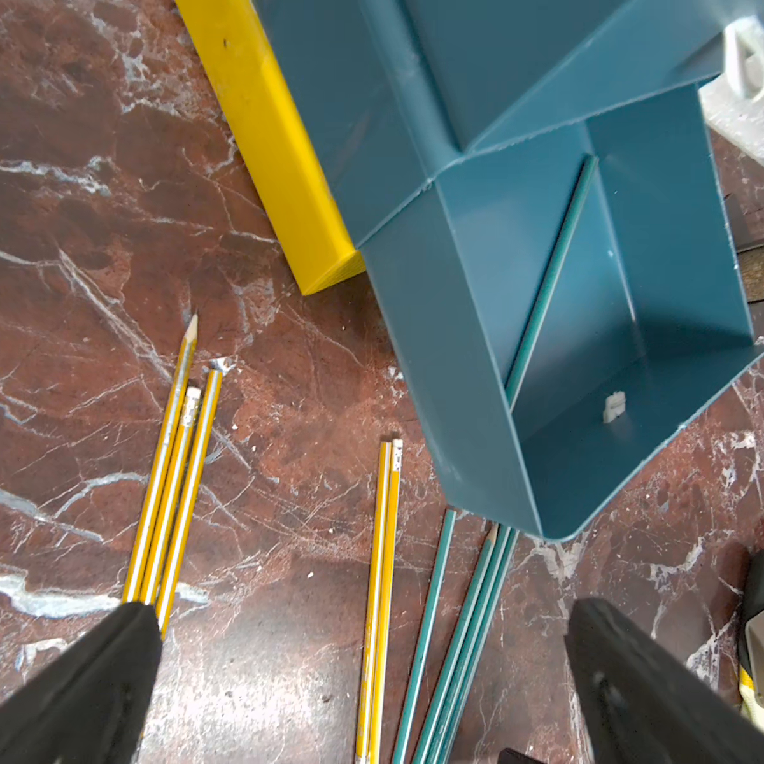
> For alignment with the yellow pencil at (214, 375), is a left correction of the hand required? Answer yes or no.
Yes
> gripper pushed 190 mm where it points... still short of the yellow pencil at (214, 375)? Answer yes or no.
No
